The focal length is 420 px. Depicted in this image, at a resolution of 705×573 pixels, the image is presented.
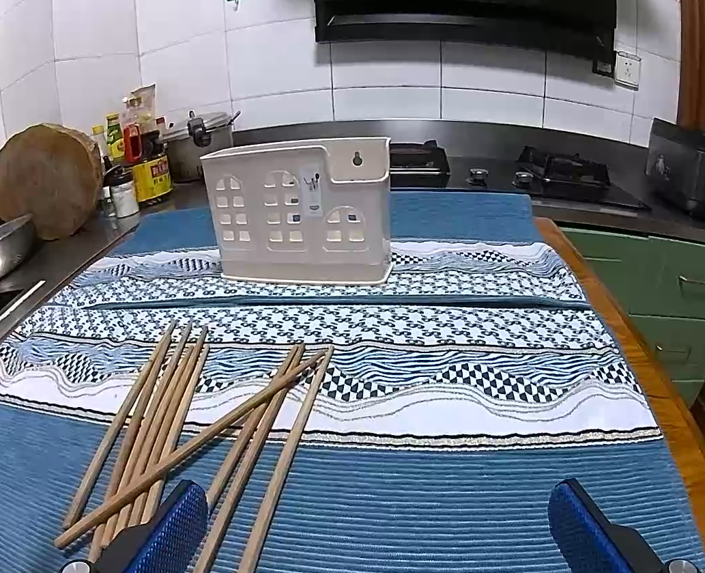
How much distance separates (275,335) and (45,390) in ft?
0.784

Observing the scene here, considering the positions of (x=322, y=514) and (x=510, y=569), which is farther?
(x=322, y=514)

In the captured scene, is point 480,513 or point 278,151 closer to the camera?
point 480,513

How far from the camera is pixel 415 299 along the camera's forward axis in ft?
1.285

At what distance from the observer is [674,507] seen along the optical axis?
16.9 centimetres

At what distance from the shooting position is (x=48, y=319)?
1.383 ft

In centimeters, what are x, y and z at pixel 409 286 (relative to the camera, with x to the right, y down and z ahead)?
(5.7, 0.0, 41.7)

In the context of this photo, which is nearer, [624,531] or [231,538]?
[624,531]

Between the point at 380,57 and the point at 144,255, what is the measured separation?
954mm

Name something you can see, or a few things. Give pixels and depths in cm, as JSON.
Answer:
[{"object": "chopsticks", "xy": [212, 427], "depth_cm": 25.4}]

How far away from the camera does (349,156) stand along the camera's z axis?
431 mm

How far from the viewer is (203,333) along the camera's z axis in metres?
0.370

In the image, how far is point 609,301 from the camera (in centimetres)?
39.7

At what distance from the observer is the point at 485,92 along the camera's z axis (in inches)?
46.17

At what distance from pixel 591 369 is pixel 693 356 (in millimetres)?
993

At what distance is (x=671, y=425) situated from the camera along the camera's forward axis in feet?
0.758

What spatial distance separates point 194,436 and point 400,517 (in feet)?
0.498

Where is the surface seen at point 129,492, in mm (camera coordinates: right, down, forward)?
(-139, 118, 207)
